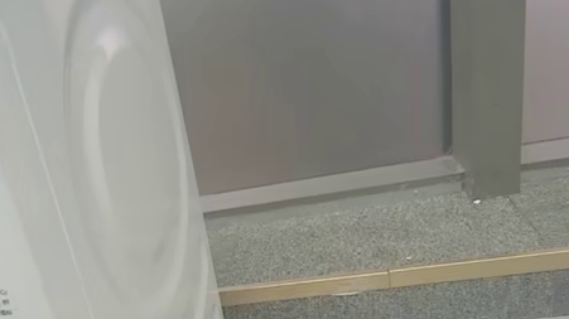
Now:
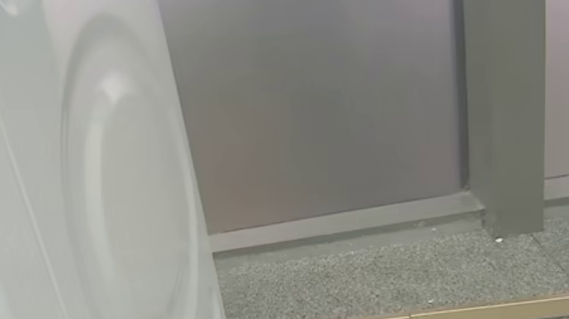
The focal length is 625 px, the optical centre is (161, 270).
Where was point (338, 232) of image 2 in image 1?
[324, 194]
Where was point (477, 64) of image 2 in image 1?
[460, 32]
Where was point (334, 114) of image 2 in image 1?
[323, 79]
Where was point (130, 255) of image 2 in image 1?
[124, 196]
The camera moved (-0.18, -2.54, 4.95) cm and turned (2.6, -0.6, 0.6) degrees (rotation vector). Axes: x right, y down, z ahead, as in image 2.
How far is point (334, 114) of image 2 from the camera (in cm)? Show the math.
Match in image 1: (323, 79)
Lens distortion: small
Without the rotation = (323, 79) rotated by (-2.6, 0.6, -0.6) degrees = (326, 107)
Parallax in x = 326 − 334 = -8 px, too small to triangulate
Depth ≈ 119.4 cm
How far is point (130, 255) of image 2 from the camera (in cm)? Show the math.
Match in image 1: (124, 196)
Lens distortion: small
Without the rotation = (124, 196) rotated by (-2.6, 0.6, -0.6) degrees = (130, 225)
Parallax in y = 225 − 255 = -30 px
Pixels from centre = 225 − 270 = -45 px
Depth = (focal length × move down − pixels from centre × move ahead) ÷ parallax = (625 × (-2.54) − (-45) × 4.95) ÷ (-30) = (-1587.5 − (-222.75)) ÷ (-30) = -1364.75 ÷ (-30) = 45.5 cm
